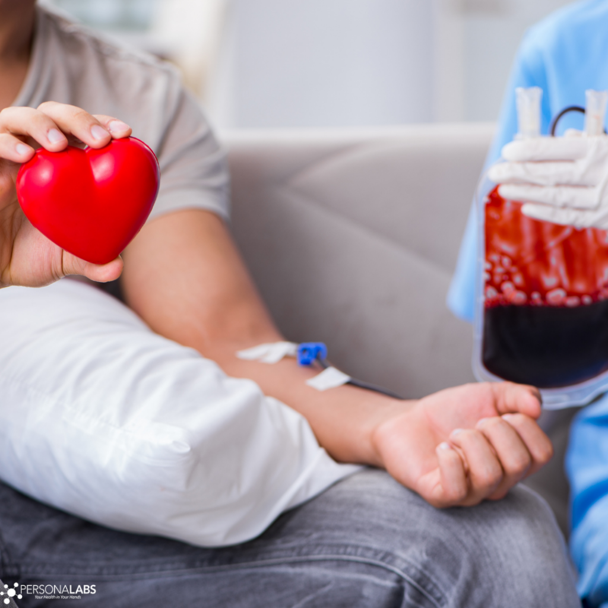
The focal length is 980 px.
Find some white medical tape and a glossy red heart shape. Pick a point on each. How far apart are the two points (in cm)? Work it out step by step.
White medical tape: at (269, 352), depth ≈ 82.9 cm
Glossy red heart shape: at (91, 196), depth ≈ 57.1 cm
Gap across the image ≈ 14.1 cm
Depth gap = 82.9 − 57.1 = 25.8 cm
Total distance = √(gap across the image² + depth gap²) = √(14.1² + 25.8²) = 29.4 cm
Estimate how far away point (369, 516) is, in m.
0.68
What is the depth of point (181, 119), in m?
0.90
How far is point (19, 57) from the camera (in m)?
0.81
